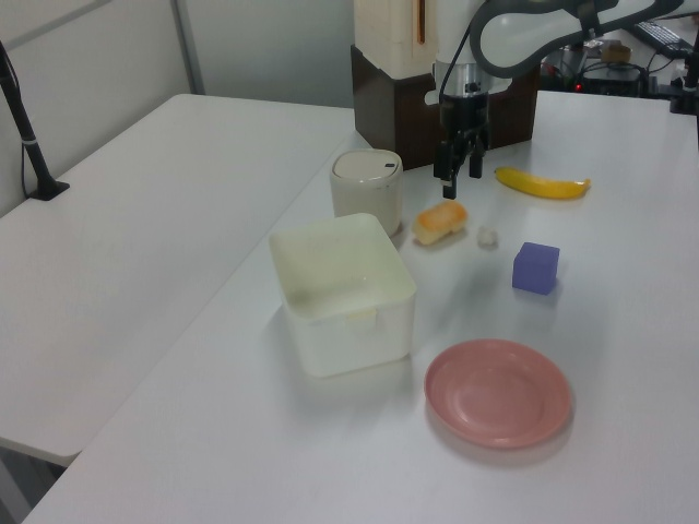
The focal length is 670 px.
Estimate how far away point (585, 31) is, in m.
0.82
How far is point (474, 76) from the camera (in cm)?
98.3
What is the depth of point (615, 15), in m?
0.80
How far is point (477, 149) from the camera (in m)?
1.11
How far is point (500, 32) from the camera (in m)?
0.84
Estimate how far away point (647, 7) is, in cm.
78.9
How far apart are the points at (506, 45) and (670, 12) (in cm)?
19.2
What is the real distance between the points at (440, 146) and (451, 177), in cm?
5.7
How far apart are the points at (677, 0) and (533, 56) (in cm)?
17.1
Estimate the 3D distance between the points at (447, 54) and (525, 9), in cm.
16.7
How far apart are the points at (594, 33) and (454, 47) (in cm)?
21.3
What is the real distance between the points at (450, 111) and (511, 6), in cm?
21.6
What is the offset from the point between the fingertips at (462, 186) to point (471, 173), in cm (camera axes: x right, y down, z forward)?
2.0, -2.6, 3.0
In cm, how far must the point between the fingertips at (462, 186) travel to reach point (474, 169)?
4.5
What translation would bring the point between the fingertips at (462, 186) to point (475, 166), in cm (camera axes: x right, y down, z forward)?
2.6, -3.6, 1.8
